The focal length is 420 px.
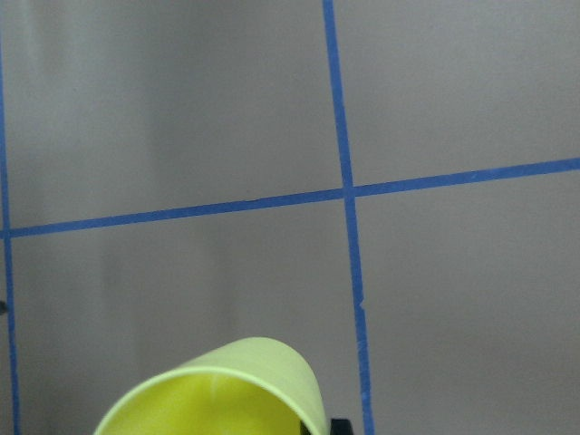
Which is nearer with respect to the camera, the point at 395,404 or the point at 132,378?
the point at 395,404

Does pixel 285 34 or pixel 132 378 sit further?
pixel 132 378

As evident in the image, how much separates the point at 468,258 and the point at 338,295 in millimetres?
119

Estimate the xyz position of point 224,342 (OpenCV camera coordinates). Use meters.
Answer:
(-0.066, 0.126, 0.416)

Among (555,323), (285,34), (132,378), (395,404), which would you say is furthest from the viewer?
(132,378)

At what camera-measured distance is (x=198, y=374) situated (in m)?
0.176

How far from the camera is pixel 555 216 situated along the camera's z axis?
1.144 ft

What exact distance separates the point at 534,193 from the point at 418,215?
0.315 ft

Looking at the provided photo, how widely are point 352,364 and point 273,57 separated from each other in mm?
303

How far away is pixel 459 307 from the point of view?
0.364 meters

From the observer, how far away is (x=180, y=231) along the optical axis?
430mm

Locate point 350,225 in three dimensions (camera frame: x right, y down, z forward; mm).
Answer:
(56, 9, 389)

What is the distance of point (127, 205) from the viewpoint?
0.446 m

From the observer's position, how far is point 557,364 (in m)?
0.345

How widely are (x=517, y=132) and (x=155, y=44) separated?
0.365 m

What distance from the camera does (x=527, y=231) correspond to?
35.3cm

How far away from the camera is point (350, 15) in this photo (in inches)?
15.55

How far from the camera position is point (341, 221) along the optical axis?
0.391 metres

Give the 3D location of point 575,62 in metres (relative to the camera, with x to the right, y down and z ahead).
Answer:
(0.239, -0.129, 0.348)

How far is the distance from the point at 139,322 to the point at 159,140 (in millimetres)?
192

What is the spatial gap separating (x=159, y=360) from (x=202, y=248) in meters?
0.125

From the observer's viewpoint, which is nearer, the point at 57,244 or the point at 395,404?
the point at 395,404

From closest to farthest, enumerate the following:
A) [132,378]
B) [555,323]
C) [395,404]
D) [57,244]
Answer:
[555,323]
[395,404]
[132,378]
[57,244]
